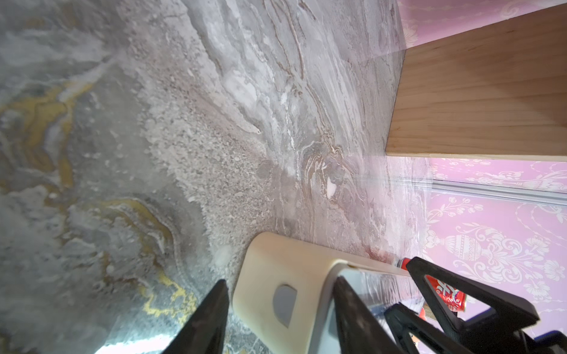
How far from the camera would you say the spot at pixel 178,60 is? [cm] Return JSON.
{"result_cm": 9.2}
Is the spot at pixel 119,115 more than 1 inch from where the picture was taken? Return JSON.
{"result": true}
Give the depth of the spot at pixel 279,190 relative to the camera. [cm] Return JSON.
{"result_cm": 15.2}
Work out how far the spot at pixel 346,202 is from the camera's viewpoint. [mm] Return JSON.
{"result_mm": 238}
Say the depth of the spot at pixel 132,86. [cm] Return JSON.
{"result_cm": 8.1}
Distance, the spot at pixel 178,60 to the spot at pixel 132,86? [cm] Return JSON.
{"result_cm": 2.4}
